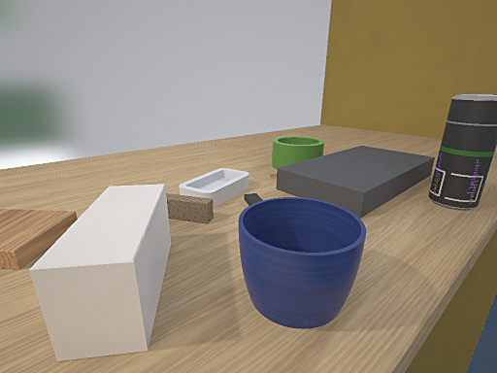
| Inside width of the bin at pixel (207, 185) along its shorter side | 39 mm |
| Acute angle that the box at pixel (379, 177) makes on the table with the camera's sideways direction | 42 degrees |
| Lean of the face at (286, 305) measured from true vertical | 10 degrees |
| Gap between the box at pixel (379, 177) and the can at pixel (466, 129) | 30 mm |
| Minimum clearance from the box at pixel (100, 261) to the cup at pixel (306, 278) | 56 mm |
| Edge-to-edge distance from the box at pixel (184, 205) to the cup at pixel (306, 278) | 92 mm |
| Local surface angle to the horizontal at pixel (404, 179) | 89 degrees |
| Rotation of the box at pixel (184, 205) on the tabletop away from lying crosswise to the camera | 16 degrees |
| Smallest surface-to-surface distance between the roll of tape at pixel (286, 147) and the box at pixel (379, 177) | 14 mm |
